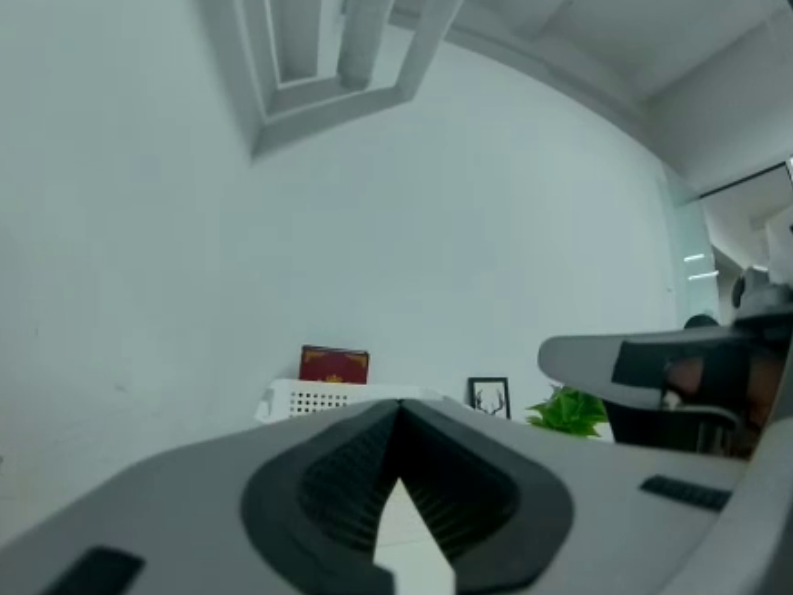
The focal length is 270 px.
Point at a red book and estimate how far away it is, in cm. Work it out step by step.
Pixel: (327, 365)
Edges: (302, 362), (367, 369)
Apparent size = √((367 − 302)² + (369 − 362)²) = 65 px
Actual size ≈ 16.3 cm
Depth = focal length × actual size ÷ apparent size = 270 × 16.3 ÷ 65 = 67.7 cm
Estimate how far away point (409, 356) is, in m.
0.821
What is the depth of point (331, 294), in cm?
78.8
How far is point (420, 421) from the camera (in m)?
0.092
